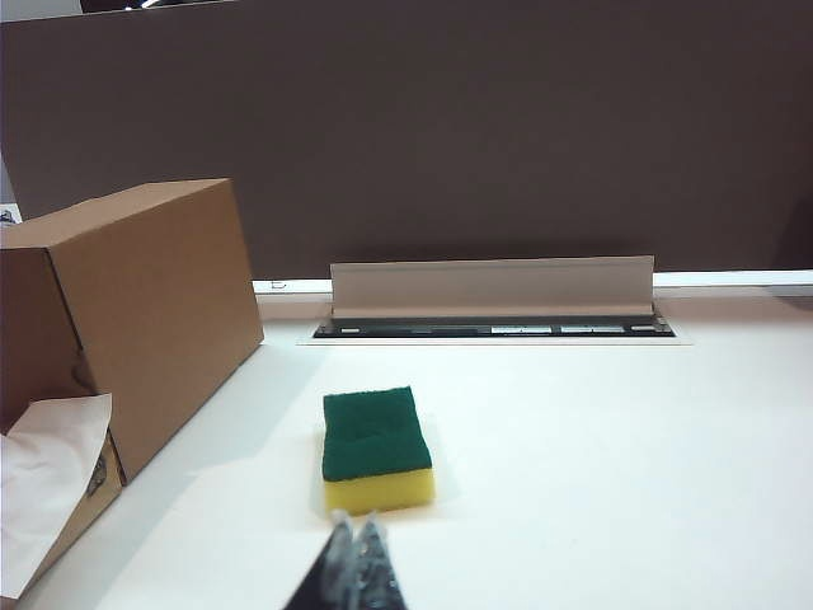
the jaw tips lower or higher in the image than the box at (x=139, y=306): lower
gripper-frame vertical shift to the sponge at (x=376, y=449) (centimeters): down: 20.0
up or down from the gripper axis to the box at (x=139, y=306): down
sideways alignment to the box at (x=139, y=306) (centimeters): left: 19.6
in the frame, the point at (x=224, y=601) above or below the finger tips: below
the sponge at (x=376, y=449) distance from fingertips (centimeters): 29.2
